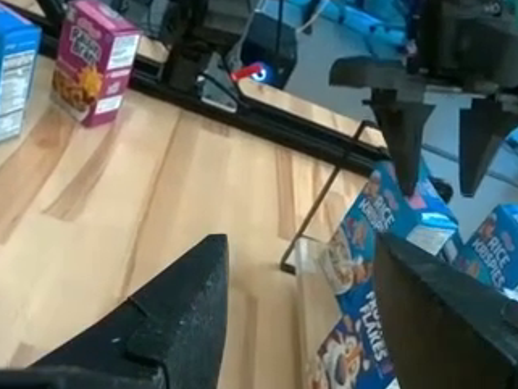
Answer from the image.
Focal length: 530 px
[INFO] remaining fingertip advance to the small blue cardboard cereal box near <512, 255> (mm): 280
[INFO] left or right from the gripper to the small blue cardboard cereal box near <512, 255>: right
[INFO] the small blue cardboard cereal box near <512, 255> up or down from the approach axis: down
